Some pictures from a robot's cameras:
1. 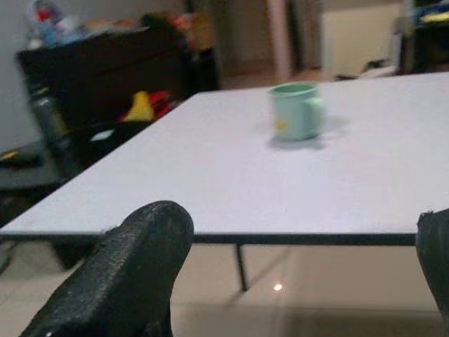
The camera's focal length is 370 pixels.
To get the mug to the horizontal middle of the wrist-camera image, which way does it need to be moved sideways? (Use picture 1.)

left

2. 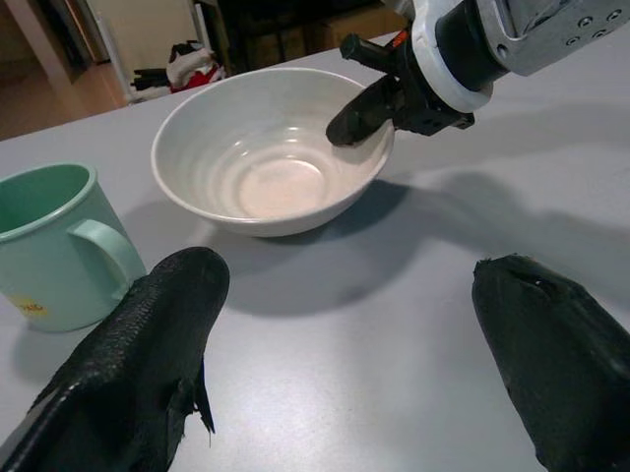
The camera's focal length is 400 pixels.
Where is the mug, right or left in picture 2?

left

